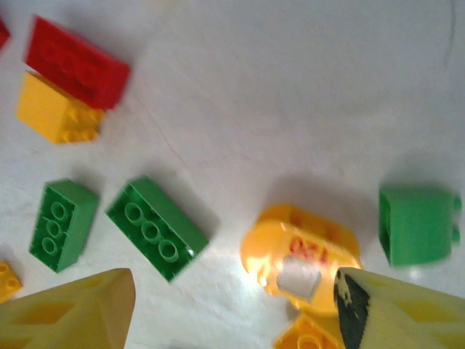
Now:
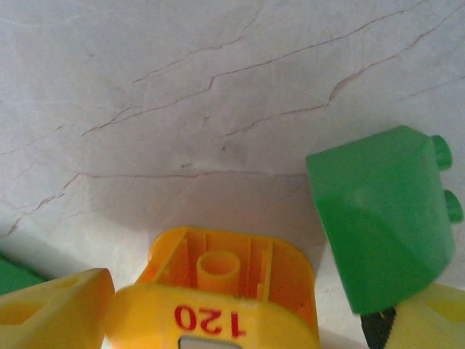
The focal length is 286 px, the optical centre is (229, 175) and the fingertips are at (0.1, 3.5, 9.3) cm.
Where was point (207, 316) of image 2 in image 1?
[309, 246]
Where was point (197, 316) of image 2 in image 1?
[304, 245]
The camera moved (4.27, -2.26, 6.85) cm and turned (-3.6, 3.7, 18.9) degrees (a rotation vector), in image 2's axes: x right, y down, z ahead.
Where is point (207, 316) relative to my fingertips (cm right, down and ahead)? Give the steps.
Same point in image 1: (309, 246)
Lens distortion: small
Without the rotation = (309, 246) rotated by (3.6, -3.7, -18.9) degrees = (304, 201)
Shift in y = 201 - 316 = -115 px
Pixels from centre = 201 - 175 = 26 px
Depth = (focal length · move down - pixels from centre · move ahead) / shift = (286 · (-2.26) - 26 · 6.85) / (-115) = (-646.36 - 178.1) / (-115) = -824.46 / (-115) = 7.2 cm
Right of the camera = (x - centre x) · depth / focal length = (207 - 229) · 7.2 / 286 = -0.6 cm
Down from the camera = (y - centre y) · depth / focal length = (316 - 175) · 7.2 / 286 = 3.5 cm
From the fingertips = (right, down, depth) - fingertips = (-0.6, 3.5, 7.2) - (0.1, 3.5, 9.3) = (-0.7, 0.0, -2.1) cm
Between the fingers? yes
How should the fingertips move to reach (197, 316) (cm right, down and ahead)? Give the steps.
Same point in image 1: (304, 245)
Lens distortion: small
Without the rotation = (304, 245) rotated by (3.6, -3.7, -18.9) degrees = (299, 201)
Shift in y = 201 - 316 = -115 px
Pixels from centre = 201 - 175 = 26 px
Depth = (focal length · move down - pixels from centre · move ahead) / shift = (286 · (-2.26) - 26 · 6.85) / (-115) = (-646.36 - 178.1) / (-115) = -824.46 / (-115) = 7.2 cm
Right of the camera = (x - centre x) · depth / focal length = (197 - 229) · 7.2 / 286 = -0.8 cm
Down from the camera = (y - centre y) · depth / focal length = (316 - 175) · 7.2 / 286 = 3.5 cm
From the fingertips = (right, down, depth) - fingertips = (-0.8, 3.5, 7.2) - (0.1, 3.5, 9.3) = (-0.9, 0.0, -2.1) cm
Between the fingers? yes
